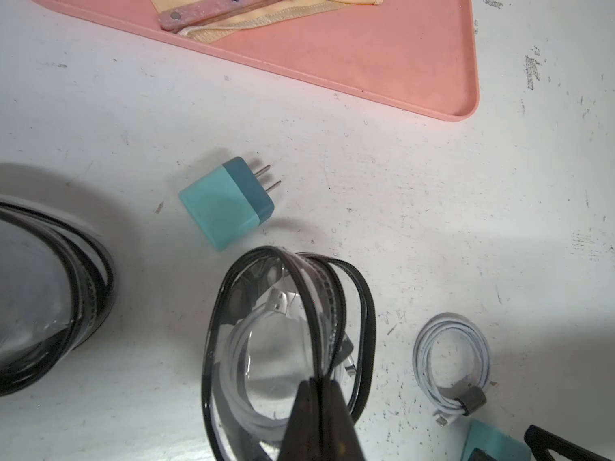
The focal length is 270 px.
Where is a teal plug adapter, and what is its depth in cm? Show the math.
Position in the image: (227, 201)
Endpoints: (215, 169), (254, 227)
Size in pixels = sqrt((254 - 215)**2 + (227 - 169)**2) = 70 px
Actual size ~ 4.1 cm
Distance from the camera = focal length * actual size / size in pixels = 270 * 4.1 / 70 = 15.8 cm
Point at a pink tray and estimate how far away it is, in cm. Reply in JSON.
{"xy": [392, 53], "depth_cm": 26.3}
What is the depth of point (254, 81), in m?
0.216
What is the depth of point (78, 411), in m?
0.150
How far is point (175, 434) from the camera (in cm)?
16.2
